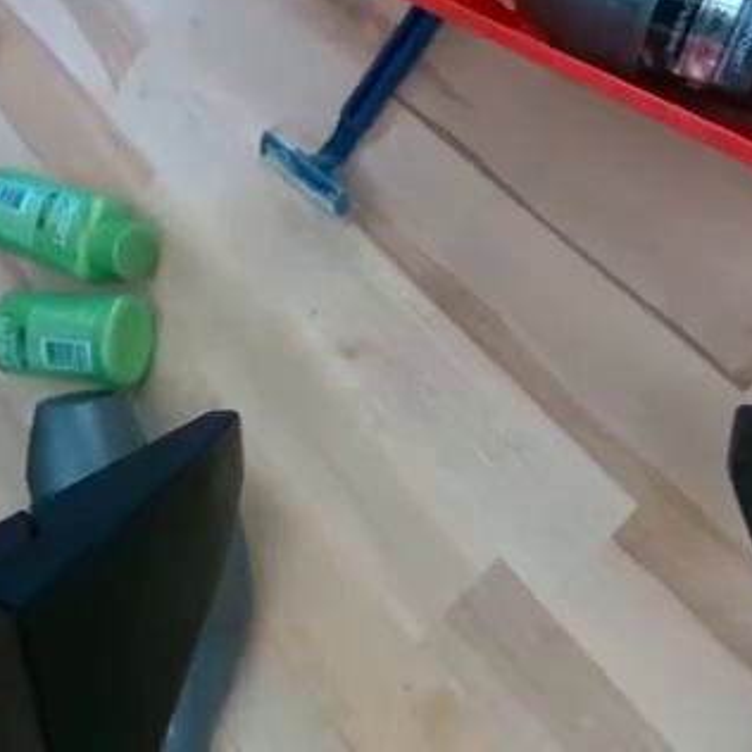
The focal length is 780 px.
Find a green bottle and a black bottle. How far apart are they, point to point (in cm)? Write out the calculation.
Green bottle: pixel (72, 229), depth ≈ 31.4 cm
Black bottle: pixel (677, 1), depth ≈ 19.1 cm
Difference across the image ≈ 21.1 cm
Depth difference = 31.4 - 19.1 = 12.3 cm
Total distance = √(difference across the image² + depth difference²) = √(21.1² + 12.3²) = 24.4 cm
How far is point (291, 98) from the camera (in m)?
0.300
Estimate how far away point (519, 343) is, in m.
0.247
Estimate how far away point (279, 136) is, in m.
0.301
